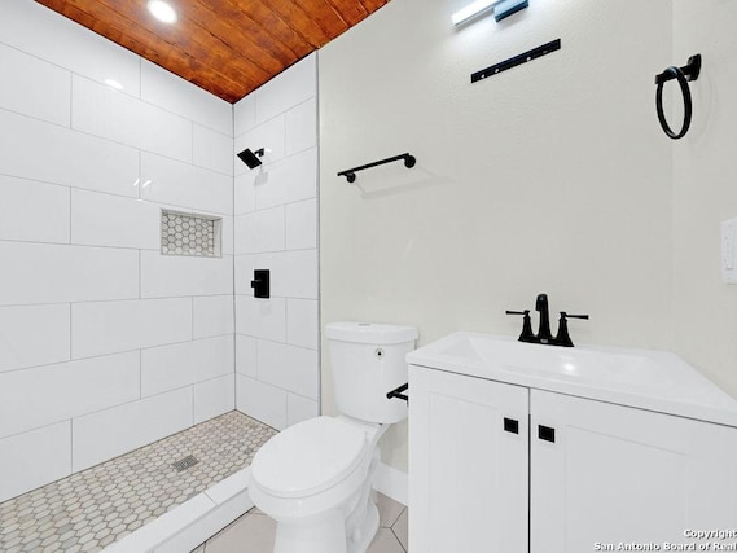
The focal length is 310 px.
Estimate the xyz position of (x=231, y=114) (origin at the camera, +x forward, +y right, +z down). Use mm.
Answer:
(2185, -986, -1156)

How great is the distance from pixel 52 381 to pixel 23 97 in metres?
1.30

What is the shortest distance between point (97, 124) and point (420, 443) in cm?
211

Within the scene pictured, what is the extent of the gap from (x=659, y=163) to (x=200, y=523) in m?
1.99

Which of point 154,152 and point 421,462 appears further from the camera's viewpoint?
point 154,152

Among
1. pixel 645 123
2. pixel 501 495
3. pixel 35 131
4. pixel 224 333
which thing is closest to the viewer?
pixel 501 495

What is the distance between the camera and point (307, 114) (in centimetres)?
178

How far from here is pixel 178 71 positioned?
1.86 metres

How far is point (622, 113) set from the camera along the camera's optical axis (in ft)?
3.22

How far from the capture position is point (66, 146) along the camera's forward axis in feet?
4.78

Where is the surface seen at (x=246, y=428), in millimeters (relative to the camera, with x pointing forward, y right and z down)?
(1945, -777, 961)

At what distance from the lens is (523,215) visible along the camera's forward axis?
114 cm

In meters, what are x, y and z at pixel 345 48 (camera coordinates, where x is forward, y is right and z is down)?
(1.62, -0.13, -1.18)

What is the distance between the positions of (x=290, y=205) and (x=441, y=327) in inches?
44.4

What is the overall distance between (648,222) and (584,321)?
341 millimetres

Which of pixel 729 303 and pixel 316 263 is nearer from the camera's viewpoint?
pixel 729 303

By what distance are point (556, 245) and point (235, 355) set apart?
6.66 ft

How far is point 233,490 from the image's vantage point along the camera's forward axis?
1340 millimetres

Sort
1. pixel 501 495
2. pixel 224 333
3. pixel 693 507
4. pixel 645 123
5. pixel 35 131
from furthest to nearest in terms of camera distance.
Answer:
pixel 224 333
pixel 35 131
pixel 645 123
pixel 501 495
pixel 693 507

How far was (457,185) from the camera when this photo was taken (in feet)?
4.20

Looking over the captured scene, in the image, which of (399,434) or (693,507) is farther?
(399,434)

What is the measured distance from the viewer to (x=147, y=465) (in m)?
1.55

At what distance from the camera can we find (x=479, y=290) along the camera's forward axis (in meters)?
1.22
